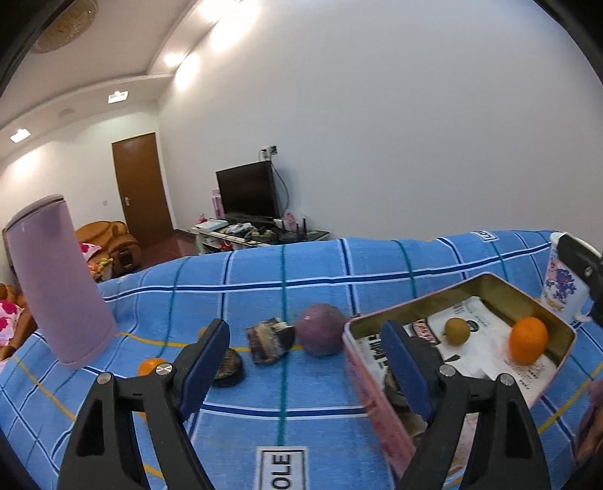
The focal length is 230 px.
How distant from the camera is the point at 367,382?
138 millimetres

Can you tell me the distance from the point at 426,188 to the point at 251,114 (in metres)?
1.49

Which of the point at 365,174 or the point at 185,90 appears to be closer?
the point at 365,174

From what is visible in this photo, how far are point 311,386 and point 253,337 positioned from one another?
69 mm

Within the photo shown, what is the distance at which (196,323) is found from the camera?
25.6 cm

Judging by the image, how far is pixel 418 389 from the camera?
67 millimetres

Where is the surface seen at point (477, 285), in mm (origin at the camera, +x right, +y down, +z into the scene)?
(207, 30, 219)

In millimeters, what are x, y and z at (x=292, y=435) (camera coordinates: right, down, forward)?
(-8, 129, 135)

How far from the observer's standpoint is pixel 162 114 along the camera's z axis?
292.7 cm

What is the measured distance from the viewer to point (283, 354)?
217 mm

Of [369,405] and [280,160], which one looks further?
[280,160]

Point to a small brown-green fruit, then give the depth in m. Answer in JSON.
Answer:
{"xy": [457, 331], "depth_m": 0.179}

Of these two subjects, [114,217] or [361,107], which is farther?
[114,217]

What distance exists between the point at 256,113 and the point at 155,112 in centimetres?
324.3

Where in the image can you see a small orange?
(149, 365)

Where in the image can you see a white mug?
(561, 283)

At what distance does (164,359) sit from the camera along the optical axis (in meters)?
0.21

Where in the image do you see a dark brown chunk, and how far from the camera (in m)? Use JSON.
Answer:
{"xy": [270, 339], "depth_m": 0.201}

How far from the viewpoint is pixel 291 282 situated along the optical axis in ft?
0.90

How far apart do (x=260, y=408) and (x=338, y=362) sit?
84 mm

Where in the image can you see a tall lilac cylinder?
(56, 283)

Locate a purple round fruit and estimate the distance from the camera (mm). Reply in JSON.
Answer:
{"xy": [320, 330], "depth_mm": 193}

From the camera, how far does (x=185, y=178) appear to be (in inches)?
115.21
